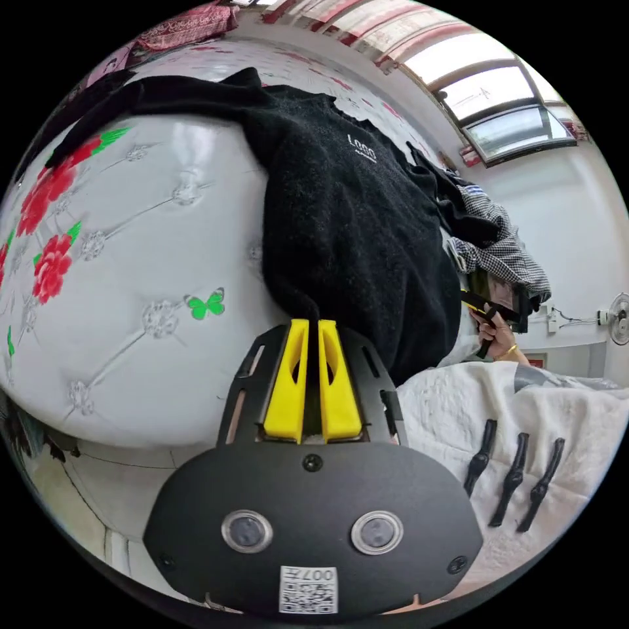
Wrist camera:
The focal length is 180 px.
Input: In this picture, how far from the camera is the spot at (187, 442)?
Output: About 11.6 centimetres.
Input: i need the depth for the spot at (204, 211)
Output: About 15.2 centimetres.
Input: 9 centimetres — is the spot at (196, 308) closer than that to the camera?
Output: No.
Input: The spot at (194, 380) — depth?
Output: About 13.2 centimetres.
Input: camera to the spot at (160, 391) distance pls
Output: About 11.4 centimetres.
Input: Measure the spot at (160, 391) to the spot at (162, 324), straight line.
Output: About 5.7 centimetres.
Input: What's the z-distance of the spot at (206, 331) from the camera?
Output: About 14.5 centimetres.
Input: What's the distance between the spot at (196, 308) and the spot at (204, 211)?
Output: About 10.4 centimetres.
